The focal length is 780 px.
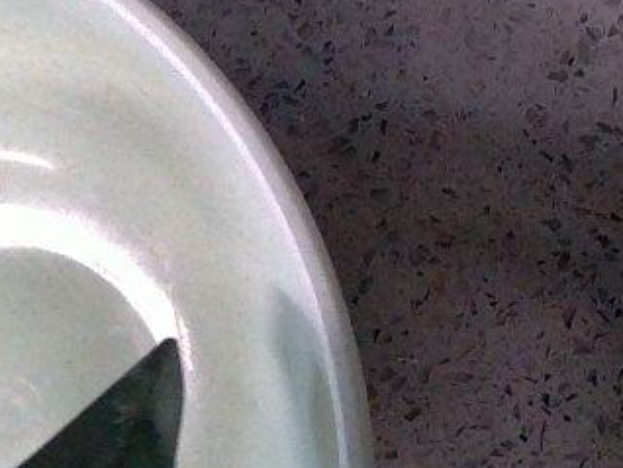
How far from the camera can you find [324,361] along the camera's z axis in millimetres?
74

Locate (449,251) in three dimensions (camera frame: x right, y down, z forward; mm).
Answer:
(23, 3, 129)

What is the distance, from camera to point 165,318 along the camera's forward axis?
13.5 centimetres

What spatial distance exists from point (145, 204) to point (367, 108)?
0.132ft

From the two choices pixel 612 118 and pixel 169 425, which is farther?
pixel 612 118

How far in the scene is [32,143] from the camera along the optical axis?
0.426 feet

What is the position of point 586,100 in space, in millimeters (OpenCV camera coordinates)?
(46, -22, 126)

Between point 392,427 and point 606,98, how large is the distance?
65 mm

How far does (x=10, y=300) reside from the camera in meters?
0.140

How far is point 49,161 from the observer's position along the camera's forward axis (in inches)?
5.18

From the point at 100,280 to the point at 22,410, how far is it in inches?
1.03

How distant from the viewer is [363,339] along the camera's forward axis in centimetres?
13.1

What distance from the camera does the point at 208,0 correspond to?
0.139 m

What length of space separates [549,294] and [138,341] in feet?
0.228

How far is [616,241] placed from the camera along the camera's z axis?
0.124 metres

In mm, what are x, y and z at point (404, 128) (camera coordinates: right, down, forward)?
(16, -18, 131)

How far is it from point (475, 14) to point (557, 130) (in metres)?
0.024

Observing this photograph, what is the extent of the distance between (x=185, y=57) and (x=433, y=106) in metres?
0.063

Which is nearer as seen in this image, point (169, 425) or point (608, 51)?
point (169, 425)

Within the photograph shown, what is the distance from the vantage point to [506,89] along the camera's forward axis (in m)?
0.128

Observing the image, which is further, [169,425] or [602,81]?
[602,81]
